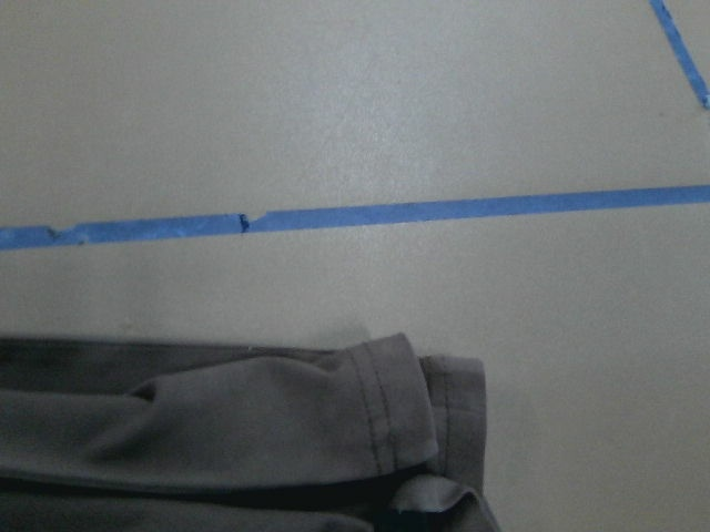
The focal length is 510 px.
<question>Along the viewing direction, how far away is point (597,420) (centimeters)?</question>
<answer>Around 21.6cm.</answer>
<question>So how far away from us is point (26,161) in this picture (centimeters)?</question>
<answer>I'd estimate 22.5cm.</answer>
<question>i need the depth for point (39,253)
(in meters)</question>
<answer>Somewhere near 0.210m.</answer>
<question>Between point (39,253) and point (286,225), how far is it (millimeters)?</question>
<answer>About 102mm, straight-line.</answer>
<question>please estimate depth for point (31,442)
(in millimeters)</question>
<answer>179mm or so.</answer>
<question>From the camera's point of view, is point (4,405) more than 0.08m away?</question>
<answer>yes</answer>
